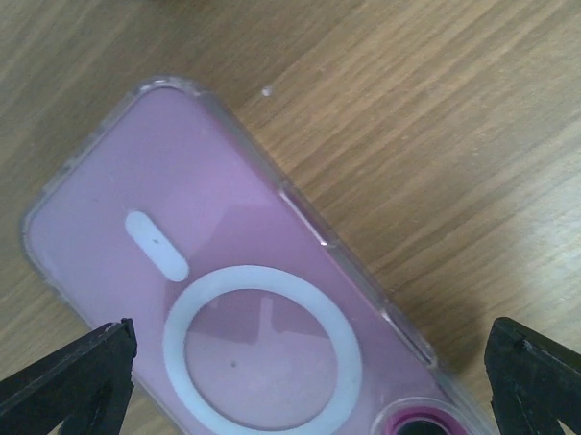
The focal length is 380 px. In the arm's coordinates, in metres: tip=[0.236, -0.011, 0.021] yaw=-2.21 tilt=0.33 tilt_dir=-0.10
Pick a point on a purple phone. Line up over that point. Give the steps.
Purple phone: pixel (169, 228)
Going straight down, the gripper lands at: (311, 334)
Error right in the picture ≈ -0.037 m
Error up in the picture ≈ 0.028 m
Picture right, in the arm's axes = (cos(yaw), sin(yaw)) = (cos(-2.21), sin(-2.21)) = (-0.597, -0.803)
Picture up, in the arm's axes = (-sin(yaw), cos(yaw)) = (0.803, -0.597)
Move = error right × picture right + error up × picture up = -0.037 × (-0.597, -0.803) + 0.028 × (0.803, -0.597) = (0.045, 0.013) m
Target = tip + move = (0.236, -0.011) + (0.045, 0.013) = (0.281, 0.002) m
Distance to move = √(0.045² + 0.013²) = 0.047 m
Lined up before moving (within 0.02 m)? 0.047 ≥ 0.02, so no
